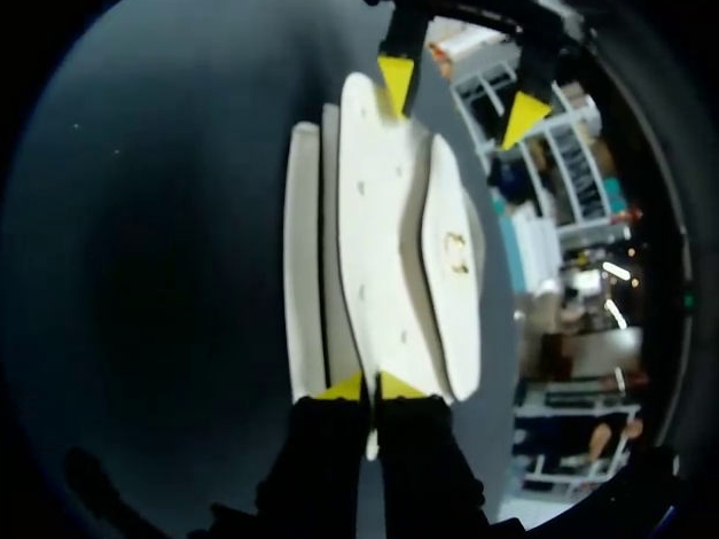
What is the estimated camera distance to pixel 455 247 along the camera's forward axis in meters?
0.148

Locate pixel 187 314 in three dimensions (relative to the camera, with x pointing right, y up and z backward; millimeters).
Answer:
(-83, -20, -95)

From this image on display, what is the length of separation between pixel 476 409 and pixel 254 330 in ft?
0.935

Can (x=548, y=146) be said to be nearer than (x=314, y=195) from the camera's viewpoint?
No

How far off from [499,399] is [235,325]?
0.391 meters

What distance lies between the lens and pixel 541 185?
2.042 metres

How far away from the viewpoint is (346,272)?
10.0 centimetres

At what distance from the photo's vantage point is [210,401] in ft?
0.299

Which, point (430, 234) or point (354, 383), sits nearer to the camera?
point (354, 383)

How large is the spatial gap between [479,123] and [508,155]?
0.839 metres

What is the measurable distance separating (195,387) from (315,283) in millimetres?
87

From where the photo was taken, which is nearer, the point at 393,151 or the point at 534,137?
the point at 393,151

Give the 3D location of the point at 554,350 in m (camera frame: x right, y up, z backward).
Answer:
(3.364, -1.364, -3.051)

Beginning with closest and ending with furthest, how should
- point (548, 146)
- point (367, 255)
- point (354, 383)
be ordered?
point (354, 383)
point (367, 255)
point (548, 146)

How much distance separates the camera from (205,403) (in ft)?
0.294

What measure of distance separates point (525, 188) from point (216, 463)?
3.256 m

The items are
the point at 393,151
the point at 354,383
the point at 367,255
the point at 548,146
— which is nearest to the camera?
the point at 354,383

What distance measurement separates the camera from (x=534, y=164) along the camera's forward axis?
80.53 inches

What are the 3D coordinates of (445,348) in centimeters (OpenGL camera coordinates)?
(5.1, -4.7, -13.4)

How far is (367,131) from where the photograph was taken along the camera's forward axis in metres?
0.116

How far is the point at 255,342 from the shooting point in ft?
0.375

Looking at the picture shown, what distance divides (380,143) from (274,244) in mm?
83

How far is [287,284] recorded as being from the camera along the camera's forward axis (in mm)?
132
